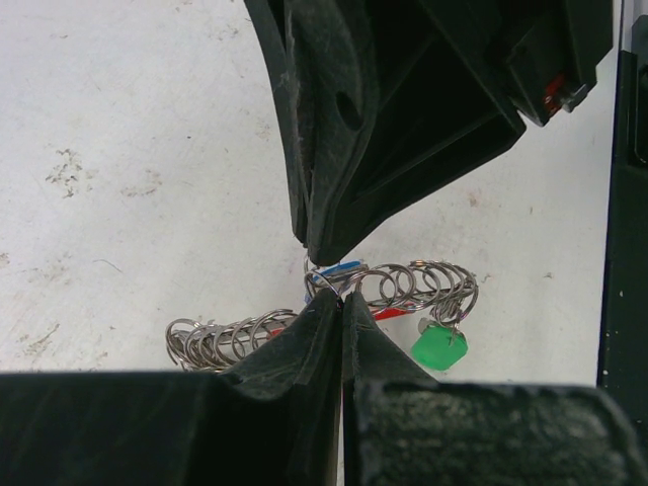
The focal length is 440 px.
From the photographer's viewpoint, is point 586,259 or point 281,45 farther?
point 586,259

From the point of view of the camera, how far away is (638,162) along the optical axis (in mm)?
323

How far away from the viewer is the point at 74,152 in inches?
11.65

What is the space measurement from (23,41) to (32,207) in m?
0.149

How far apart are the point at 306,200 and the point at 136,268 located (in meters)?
0.164

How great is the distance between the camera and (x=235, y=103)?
0.325m

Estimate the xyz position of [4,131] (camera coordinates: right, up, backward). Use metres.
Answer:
(-0.207, 0.073, -0.300)

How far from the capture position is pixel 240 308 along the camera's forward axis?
0.254 metres

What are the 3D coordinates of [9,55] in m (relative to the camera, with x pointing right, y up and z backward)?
(-0.225, 0.135, -0.331)

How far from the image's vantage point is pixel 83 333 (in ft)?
0.794

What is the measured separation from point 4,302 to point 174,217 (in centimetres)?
9.9

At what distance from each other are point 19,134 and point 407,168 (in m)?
0.288

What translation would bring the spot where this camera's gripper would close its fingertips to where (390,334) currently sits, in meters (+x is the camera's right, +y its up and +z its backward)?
(0.033, -0.035, -0.104)

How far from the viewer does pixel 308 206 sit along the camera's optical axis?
13.6 cm

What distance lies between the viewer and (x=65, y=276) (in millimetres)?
256

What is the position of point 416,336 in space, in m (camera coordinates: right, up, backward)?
(0.055, -0.055, -0.256)

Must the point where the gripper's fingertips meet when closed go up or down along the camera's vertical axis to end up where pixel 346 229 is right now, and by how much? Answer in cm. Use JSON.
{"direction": "up", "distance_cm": 2.3}

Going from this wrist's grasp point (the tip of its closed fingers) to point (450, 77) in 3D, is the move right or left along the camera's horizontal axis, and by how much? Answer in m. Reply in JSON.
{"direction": "right", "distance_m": 0.024}

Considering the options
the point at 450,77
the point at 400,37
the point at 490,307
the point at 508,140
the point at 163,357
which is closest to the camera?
the point at 400,37

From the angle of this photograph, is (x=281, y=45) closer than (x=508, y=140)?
Yes

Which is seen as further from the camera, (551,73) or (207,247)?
(207,247)

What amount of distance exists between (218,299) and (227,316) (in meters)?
0.012

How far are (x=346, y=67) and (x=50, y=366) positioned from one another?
9.17 inches

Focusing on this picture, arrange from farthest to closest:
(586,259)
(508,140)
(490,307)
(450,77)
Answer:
(586,259) > (490,307) > (508,140) > (450,77)

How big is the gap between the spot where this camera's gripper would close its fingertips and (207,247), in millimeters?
144

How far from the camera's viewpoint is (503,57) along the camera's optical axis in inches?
3.19

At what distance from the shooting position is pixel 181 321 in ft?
0.811
